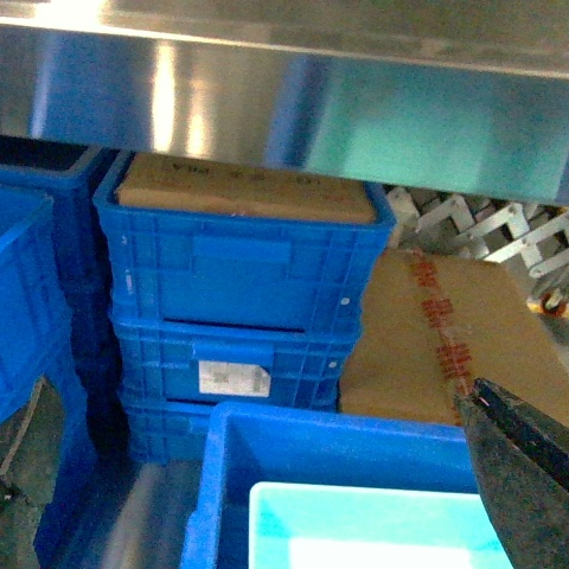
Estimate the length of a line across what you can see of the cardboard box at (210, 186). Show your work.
Actual span ≈ 27.6 cm
Endpoints: (124, 179), (368, 200)
Span in the image = √((368 - 124)² + (200 - 179)²) = 245 px
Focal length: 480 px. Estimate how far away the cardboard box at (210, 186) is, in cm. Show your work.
Depth = focal length · actual span / span in the image = 480 · 27.6 / 245 = 54.1 cm
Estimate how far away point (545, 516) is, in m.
0.08
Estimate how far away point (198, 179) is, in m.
0.56
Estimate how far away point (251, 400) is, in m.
0.68
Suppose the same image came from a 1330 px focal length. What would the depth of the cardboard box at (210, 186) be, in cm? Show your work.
Depth = focal length · actual span / span in the image = 1330 · 27.6 / 245 = 149.8 cm
